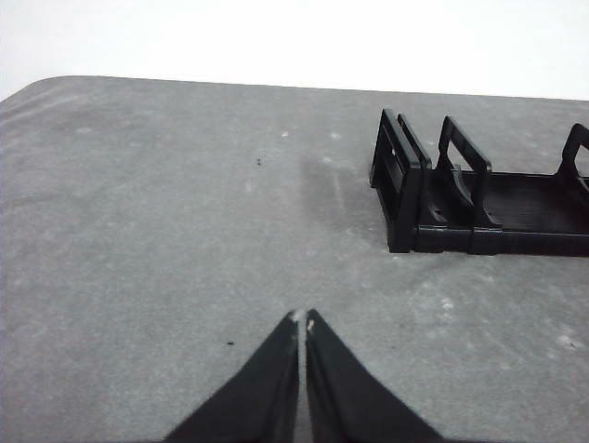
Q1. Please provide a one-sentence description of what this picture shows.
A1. A black rack-like holder with upright frames stands on a mottled grey surface in front of a plain white background, with the dark tips of a gripper visible at the bottom edge.

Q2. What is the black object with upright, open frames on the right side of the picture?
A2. A rack or holder

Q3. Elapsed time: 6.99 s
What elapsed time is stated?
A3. The stated elapsed time is 6.99 s.

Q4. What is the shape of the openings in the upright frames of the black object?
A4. Roughly rectangular

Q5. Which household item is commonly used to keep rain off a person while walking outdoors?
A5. An umbrella

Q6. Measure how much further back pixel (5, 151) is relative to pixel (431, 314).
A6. 17.0 cm.

